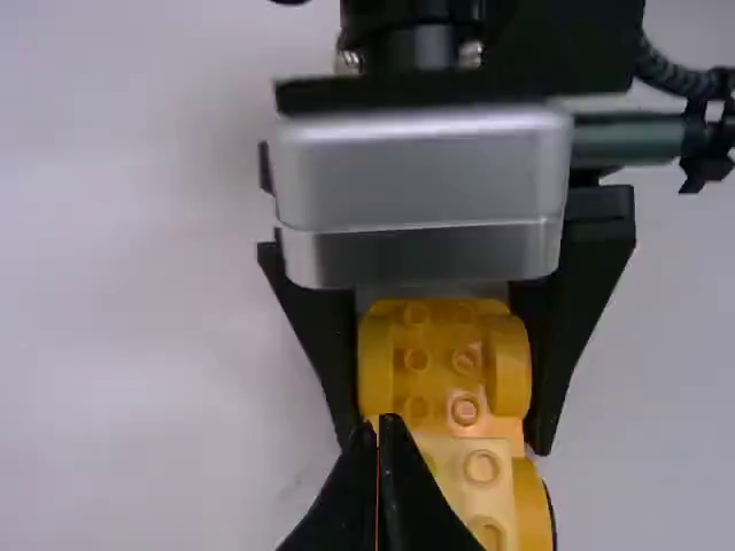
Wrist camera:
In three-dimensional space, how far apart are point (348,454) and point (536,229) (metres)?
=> 0.058 m
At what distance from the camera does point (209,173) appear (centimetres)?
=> 22.1 cm
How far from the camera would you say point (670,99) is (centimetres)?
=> 23.4 cm
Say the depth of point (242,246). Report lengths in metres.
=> 0.201 m
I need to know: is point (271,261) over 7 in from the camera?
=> No
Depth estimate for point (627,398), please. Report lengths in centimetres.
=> 16.7 cm
